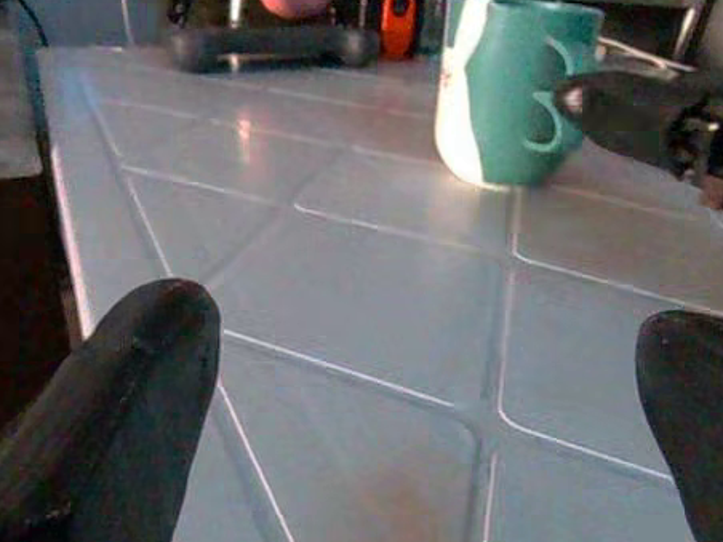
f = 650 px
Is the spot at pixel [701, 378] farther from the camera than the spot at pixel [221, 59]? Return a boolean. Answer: false
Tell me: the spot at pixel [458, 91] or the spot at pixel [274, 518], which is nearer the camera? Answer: the spot at pixel [274, 518]
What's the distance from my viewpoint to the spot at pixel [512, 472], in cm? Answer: 16.8 cm
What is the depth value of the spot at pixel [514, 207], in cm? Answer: 33.6 cm
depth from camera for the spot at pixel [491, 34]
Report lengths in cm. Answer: 31.6 cm
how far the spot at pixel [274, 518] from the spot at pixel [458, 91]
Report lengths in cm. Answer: 25.6 cm
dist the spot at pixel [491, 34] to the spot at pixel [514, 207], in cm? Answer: 8.6 cm
